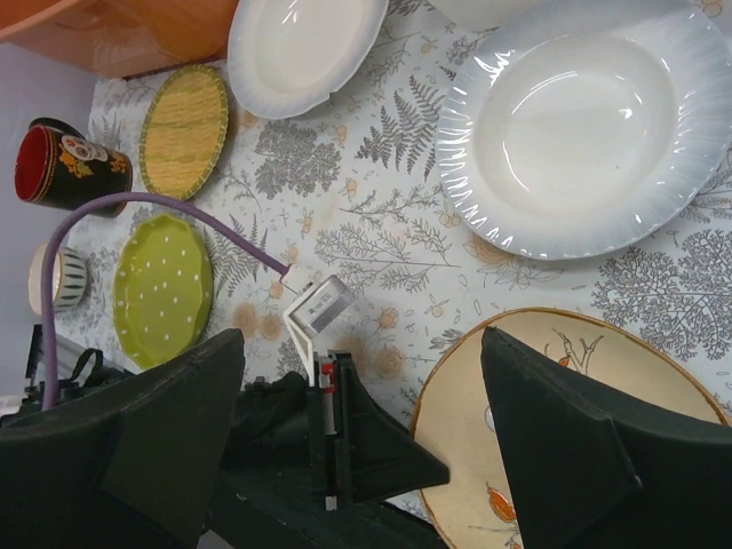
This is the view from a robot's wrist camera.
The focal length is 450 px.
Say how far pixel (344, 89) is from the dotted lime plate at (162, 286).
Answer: About 335 millimeters
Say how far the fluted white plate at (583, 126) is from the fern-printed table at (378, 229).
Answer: About 183 millimeters
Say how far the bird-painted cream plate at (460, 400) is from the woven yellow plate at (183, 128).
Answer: About 489 millimeters
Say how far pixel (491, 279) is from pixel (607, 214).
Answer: About 97 millimeters
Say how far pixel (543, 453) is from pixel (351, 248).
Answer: About 340 millimeters
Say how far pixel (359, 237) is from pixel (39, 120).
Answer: About 544 millimeters
